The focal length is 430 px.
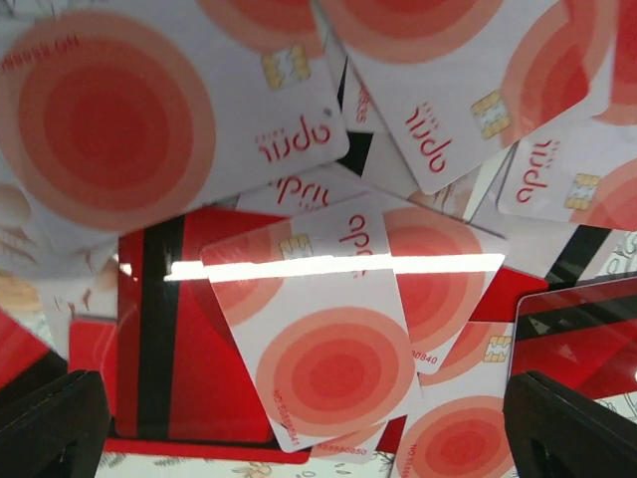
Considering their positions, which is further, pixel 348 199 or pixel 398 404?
pixel 398 404

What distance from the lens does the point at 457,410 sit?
165 mm

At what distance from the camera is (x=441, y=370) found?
0.511ft

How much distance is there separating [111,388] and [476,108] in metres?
0.14

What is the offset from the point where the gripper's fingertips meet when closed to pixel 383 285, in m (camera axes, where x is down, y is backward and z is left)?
(-0.020, -0.042, -0.023)

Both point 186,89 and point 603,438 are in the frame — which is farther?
point 186,89

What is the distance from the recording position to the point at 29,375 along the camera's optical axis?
0.13m

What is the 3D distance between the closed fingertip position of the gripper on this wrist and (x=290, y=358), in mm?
47

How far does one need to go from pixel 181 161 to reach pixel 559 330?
0.462 feet

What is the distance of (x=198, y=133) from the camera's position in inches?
4.38

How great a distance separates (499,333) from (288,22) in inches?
4.77

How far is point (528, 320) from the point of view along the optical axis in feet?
0.50

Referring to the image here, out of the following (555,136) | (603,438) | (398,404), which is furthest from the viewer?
(398,404)

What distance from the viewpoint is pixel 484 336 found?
15.3 cm

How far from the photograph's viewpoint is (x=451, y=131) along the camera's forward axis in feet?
0.40

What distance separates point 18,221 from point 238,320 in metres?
0.07

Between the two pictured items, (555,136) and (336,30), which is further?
(555,136)

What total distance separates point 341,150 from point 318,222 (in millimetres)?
21

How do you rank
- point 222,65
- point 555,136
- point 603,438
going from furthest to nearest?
1. point 555,136
2. point 222,65
3. point 603,438

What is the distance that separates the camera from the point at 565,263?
148 mm

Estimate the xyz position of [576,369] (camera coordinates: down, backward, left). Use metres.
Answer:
(0.050, -0.167, -0.098)

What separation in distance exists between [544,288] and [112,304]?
141 millimetres

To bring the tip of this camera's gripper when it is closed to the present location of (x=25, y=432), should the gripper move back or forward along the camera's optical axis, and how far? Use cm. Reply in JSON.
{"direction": "back", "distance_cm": 2.8}

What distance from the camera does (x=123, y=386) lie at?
0.451 feet

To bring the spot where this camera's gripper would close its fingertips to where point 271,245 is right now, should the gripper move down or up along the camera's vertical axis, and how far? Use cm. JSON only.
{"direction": "up", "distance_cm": 3.2}

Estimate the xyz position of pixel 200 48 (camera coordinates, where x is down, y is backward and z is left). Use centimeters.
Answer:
(-4.7, -10.4, 2.9)

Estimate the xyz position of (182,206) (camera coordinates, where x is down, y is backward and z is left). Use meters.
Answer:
(-0.009, -0.118, 0.038)
